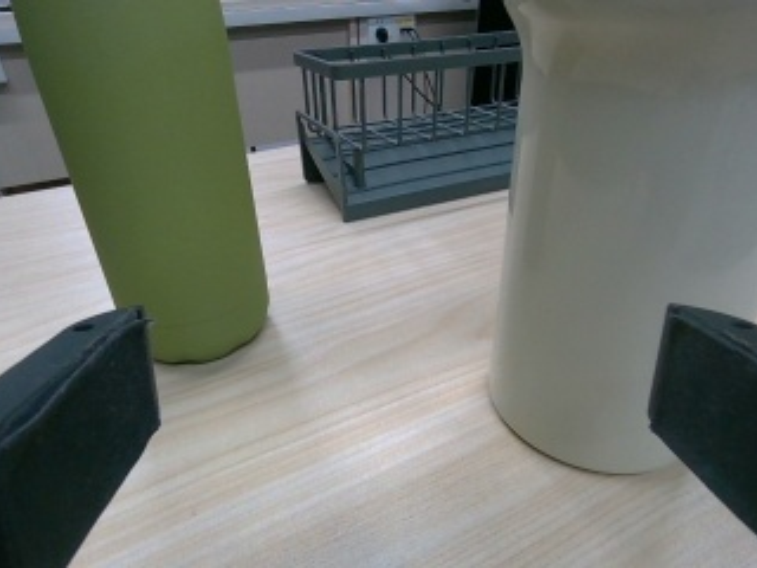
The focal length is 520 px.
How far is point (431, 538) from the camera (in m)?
0.158
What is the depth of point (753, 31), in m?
0.102
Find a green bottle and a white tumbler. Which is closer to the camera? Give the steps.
Green bottle: at (126, 55), depth: about 16.7 cm
White tumbler: at (691, 100), depth: about 11.2 cm
Compare the depths: 11.2 < 16.7
Closer: white tumbler
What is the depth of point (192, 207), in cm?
20.0
